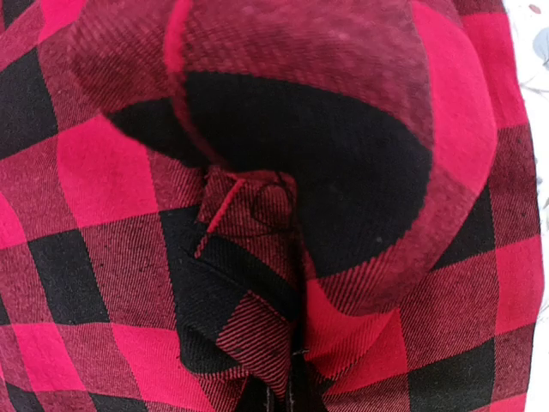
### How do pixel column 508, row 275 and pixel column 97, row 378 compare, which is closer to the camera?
Pixel column 508, row 275

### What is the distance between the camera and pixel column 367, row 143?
62 mm

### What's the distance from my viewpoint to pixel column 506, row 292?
80 mm

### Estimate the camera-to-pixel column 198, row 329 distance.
71 mm

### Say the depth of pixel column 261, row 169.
71 mm

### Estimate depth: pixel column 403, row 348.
86 mm

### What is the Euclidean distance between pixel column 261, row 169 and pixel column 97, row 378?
122 mm

